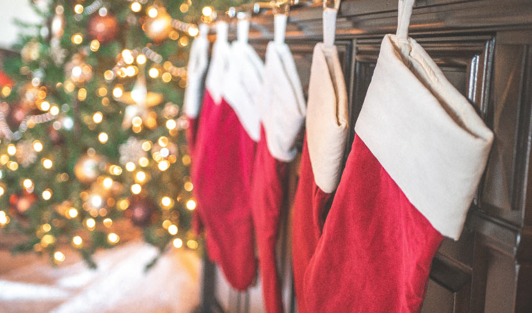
1. Find the true width of the gold ornament @ (139, 104). I need it in m. Answer in JSON.
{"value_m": 0.15}
2. Guess the length of the red christmas stocking @ (231, 163). I need it in m. Answer in JSON.
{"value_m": 0.44}
3. Tell me how far into the scene the red christmas stocking @ (231, 163) sits, measured from the camera. I need it in m. Answer in JSON.
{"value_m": 1.09}
